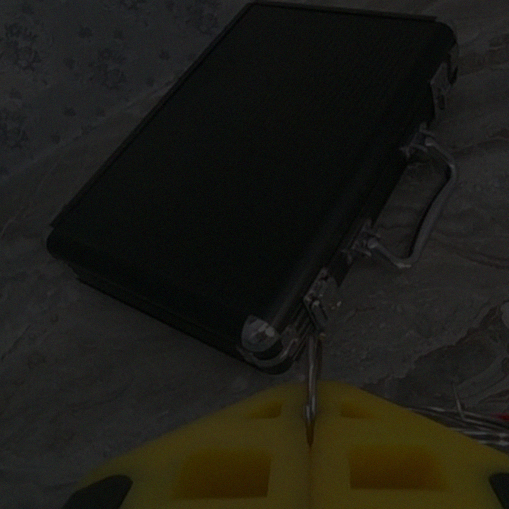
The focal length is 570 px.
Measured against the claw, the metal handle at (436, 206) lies right.
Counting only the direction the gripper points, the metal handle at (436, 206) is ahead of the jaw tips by 11.6 inches.
